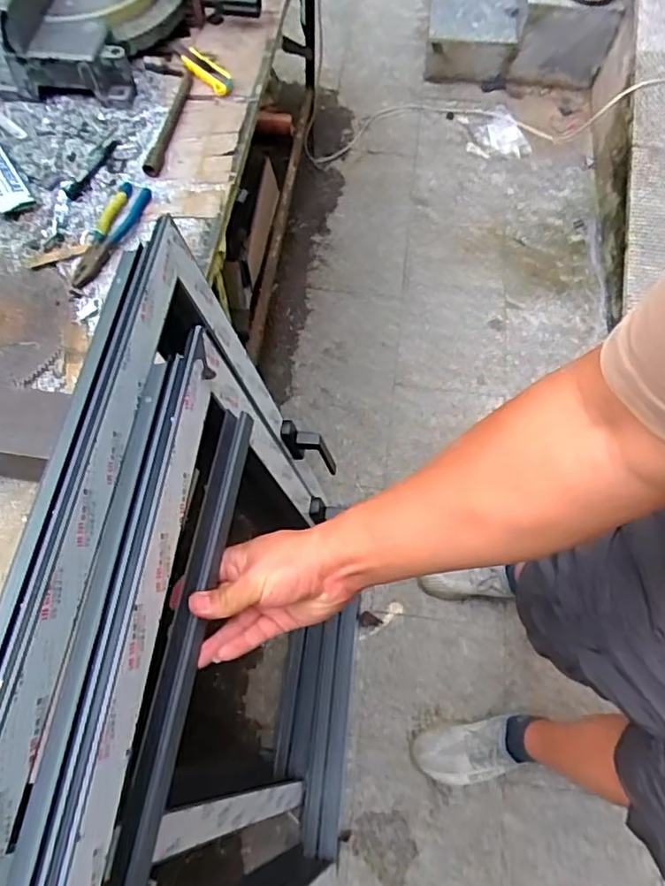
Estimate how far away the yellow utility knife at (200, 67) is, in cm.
102.8
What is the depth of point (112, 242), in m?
0.863
